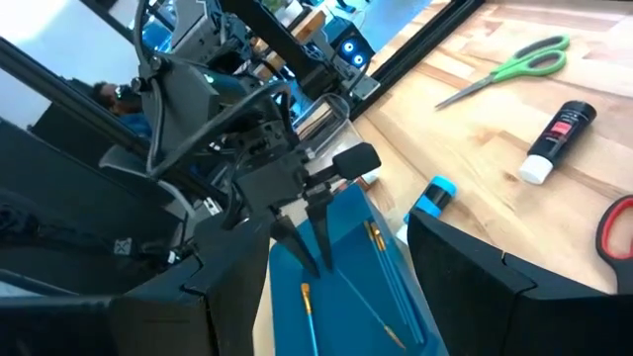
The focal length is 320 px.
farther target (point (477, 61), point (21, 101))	Point (21, 101)
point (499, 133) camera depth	1.4 feet
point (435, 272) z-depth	0.3 feet
